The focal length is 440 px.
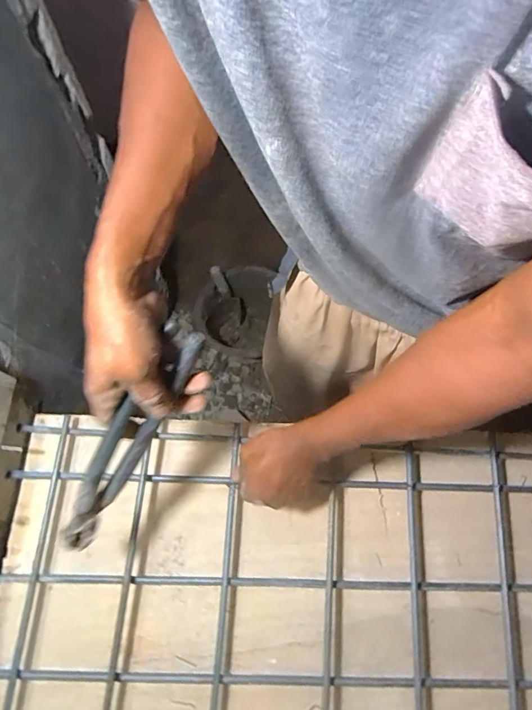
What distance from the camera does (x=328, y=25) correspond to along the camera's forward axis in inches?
6.50

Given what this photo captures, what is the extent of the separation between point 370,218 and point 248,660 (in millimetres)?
496

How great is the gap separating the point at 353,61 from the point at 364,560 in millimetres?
524

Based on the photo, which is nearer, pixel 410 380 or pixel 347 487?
pixel 410 380

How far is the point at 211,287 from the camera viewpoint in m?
1.222

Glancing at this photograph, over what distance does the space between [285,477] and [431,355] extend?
210 millimetres

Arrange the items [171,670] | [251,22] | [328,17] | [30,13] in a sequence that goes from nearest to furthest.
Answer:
[328,17] → [251,22] → [171,670] → [30,13]

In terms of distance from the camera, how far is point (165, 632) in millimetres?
511

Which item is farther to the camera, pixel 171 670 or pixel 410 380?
pixel 171 670

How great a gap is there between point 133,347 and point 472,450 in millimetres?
462

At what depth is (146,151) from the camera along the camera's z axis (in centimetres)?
33.4

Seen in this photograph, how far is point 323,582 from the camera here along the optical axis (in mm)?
524

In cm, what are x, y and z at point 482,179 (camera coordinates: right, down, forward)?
(9.5, -7.7, 19.1)

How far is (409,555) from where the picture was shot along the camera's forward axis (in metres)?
0.526

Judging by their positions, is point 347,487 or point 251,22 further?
point 347,487

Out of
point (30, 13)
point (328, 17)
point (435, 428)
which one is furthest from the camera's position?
point (30, 13)

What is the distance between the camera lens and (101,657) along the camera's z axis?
509mm

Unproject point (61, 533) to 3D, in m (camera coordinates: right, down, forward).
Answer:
(-0.257, 0.224, 0.548)

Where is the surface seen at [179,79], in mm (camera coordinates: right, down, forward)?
(-65, -206, 326)

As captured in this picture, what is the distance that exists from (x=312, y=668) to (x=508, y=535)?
0.932 feet

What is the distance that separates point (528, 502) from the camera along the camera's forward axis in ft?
1.826

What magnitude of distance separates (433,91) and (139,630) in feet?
1.923

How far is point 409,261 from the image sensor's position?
0.953ft
